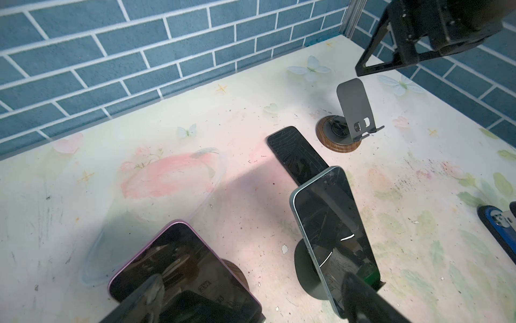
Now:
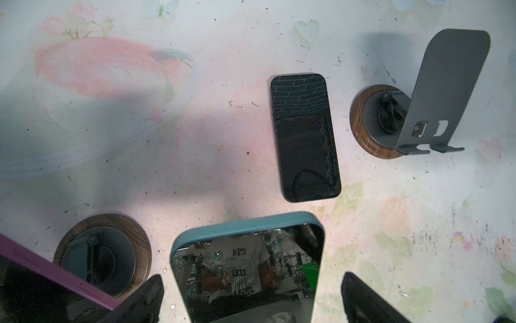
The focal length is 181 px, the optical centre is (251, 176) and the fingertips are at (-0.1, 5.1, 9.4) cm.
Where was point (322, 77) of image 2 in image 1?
[292, 126]
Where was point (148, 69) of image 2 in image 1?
[193, 164]
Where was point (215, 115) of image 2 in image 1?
[244, 172]
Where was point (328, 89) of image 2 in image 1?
[299, 130]
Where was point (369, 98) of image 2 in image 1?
[323, 125]
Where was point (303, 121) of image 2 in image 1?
[295, 152]
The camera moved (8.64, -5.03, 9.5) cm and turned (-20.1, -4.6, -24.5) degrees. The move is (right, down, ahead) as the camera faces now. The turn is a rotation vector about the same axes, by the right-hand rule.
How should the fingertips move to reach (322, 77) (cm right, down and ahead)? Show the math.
Same point in image 1: (292, 126)
Lens distortion: small, but non-square pixels can throw off triangulation
Depth by eye ~ 23.3 cm
Right of the camera ~ 9.2 cm
Down from the camera ~ -11.9 cm
Offset = (right, down, depth) - fingertips = (9.2, -11.9, 23.3) - (-0.1, 5.1, 9.4) = (9.3, -17.0, 13.9) cm
Between the fingers? no
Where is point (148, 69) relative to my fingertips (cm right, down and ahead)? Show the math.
Same point in image 1: (193, 164)
Lens distortion: small
With the camera's turn undone = (193, 164) rotated by (20.1, 4.6, 24.5) degrees = (228, 76)
Parallax in x = 228 - 148 = 80 px
Pixels from centre = 228 - 251 = -23 px
Depth = (focal length * move right - pixels from centre * move ahead) / parallax = (181 * 8.64 - (-23) * 9.5) / 80 = (1563.84 - (-218.5)) / 80 = 1782.34 / 80 = 22.3 cm
Right of the camera ~ -12.7 cm
Down from the camera ~ -12.5 cm
Offset = (right, down, depth) - fingertips = (-12.7, -12.5, 22.3) - (-0.1, 5.1, 9.4) = (-12.6, -17.6, 12.9) cm
Between the fingers? no
